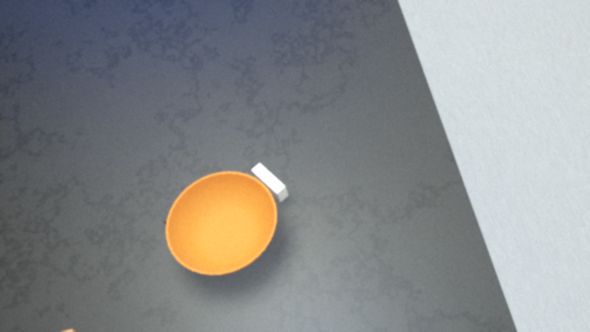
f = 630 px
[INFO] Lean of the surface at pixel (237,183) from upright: 28 deg
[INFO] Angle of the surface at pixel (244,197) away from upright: 47 deg
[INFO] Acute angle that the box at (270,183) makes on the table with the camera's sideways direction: 48 deg
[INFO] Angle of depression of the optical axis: 57 deg
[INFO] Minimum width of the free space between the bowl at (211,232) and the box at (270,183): 1.6 cm
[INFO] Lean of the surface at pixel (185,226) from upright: 41 deg
